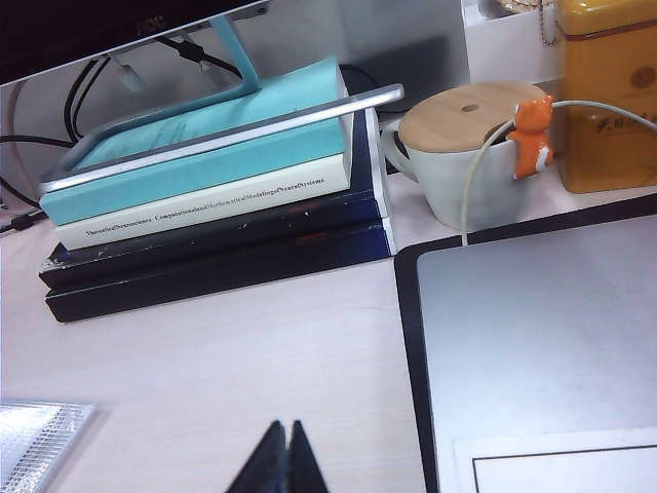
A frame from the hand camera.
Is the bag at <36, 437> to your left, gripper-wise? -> Yes.
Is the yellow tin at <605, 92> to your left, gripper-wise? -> No.
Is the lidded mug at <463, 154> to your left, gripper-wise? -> No.
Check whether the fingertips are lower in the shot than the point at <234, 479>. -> No.
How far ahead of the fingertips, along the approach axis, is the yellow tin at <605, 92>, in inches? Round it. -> About 10 in.
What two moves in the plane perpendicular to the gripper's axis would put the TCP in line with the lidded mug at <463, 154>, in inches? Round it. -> Right 3 in and down 1 in.
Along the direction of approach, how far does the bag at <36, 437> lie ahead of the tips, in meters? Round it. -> About 0.12 m.
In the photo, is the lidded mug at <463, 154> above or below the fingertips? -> Above.
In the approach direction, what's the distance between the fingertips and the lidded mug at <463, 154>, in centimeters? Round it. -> About 23 cm.
